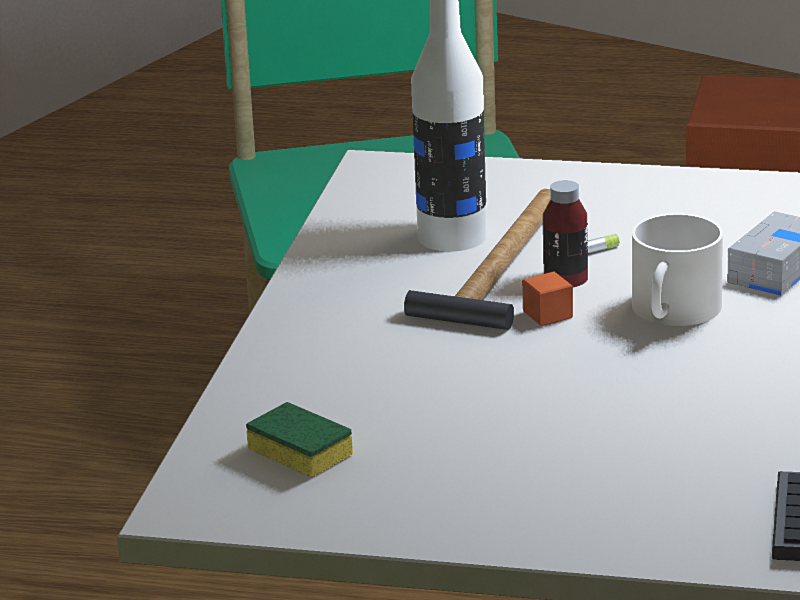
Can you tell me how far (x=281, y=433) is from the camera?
238.3 cm

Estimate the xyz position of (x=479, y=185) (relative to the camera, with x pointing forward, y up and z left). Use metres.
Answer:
(2.764, 0.123, -0.085)

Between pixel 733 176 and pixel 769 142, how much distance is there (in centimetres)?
117.6

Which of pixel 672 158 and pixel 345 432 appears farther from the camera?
pixel 672 158

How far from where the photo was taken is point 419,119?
2729 millimetres

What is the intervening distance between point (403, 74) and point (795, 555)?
340.6 centimetres

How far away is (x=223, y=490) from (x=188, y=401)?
6.268 feet

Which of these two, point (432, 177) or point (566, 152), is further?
point (566, 152)

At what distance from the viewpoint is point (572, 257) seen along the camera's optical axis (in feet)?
8.78

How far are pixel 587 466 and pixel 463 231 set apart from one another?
48.1 cm

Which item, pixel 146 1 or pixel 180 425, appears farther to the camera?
pixel 146 1

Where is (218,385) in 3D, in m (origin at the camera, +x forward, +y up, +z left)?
(2.530, -0.084, 0.178)

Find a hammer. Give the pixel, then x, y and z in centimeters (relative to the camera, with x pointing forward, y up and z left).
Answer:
(483, 279), at (266.5, 2.1, -8.6)

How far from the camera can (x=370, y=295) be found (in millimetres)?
2694

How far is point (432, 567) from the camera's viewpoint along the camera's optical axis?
2230 mm

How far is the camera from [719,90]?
165.99 inches

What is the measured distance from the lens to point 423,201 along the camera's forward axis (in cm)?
277.1

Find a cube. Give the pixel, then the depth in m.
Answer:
[547, 298], 2.604 m

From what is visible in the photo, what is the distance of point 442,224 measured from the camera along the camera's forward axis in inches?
109.00
